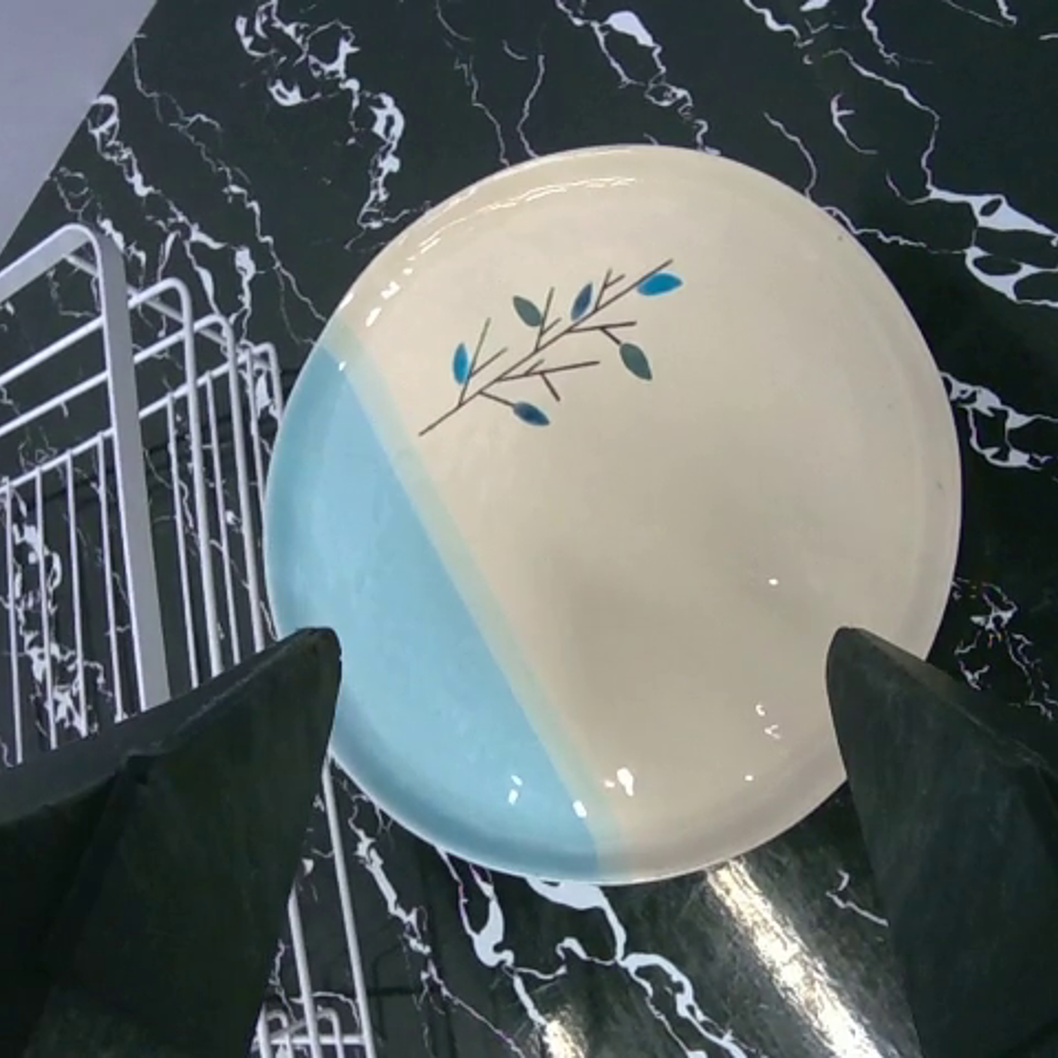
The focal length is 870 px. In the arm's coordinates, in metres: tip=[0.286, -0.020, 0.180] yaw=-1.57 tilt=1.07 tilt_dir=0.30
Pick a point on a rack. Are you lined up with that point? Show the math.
Rack: pixel (100, 505)
Spot straight below the gripper: (744, 648)
Gap right in the image ≈ -0.396 m
Gap up in the image ≈ 0.081 m
Image right, in the arm's axes = (cos(yaw), sin(yaw)) = (cos(-1.57), sin(-1.57)) = (0.001, -1.000)
Image up, in the arm's axes = (-sin(yaw), cos(yaw)) = (1.000, 0.001)
Move = gap right * image right + gap up * image up = -0.396 * (0.001, -1.000) + 0.081 * (1.000, 0.001) = (0.081, 0.396) m
New position = tip + move = (0.286, -0.020) + (0.081, 0.396) = (0.367, 0.376) m
Length of the move = sqrt(0.081^2 + 0.396^2) = 0.404 m
Lined up (within 0.02 m)? 0.404 >= 0.02, so no
